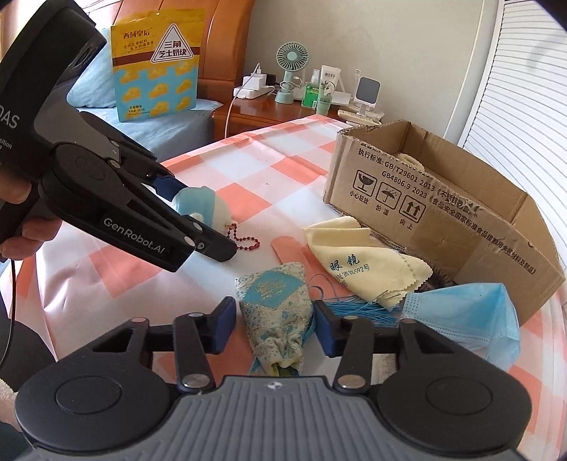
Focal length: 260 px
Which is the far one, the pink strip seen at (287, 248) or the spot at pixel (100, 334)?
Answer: the pink strip seen at (287, 248)
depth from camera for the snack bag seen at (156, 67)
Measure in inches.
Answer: around 21.1 inches
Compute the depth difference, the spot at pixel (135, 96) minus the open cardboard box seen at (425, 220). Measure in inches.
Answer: around 14.5 inches
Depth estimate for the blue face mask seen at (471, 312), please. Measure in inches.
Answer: around 5.8 inches
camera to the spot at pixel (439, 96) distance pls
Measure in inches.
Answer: around 29.2 inches
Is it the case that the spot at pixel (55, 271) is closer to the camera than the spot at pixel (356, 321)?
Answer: nope
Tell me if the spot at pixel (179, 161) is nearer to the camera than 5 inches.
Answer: nope
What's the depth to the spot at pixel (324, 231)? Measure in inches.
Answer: around 8.1 inches
